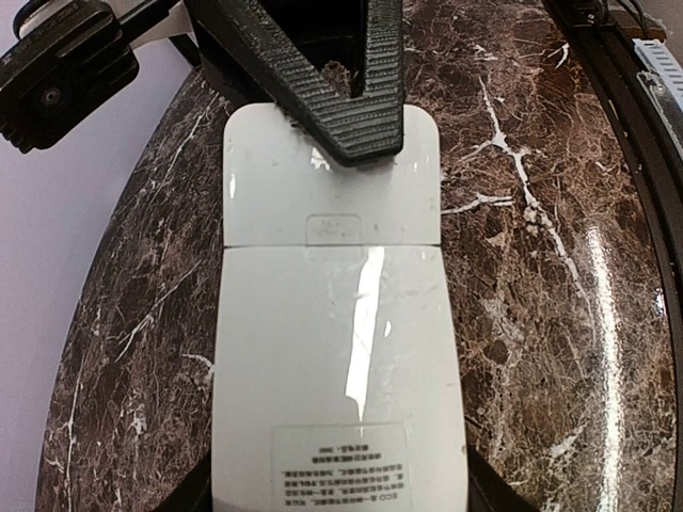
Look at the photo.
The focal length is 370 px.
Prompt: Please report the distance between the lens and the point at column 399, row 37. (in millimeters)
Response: 78mm or so.

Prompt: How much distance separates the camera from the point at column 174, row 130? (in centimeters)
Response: I'd say 58.8cm.

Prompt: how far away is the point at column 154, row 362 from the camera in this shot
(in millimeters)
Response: Approximately 348mm.

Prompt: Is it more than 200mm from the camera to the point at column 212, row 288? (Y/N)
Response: Y

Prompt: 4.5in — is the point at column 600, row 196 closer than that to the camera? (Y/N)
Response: N

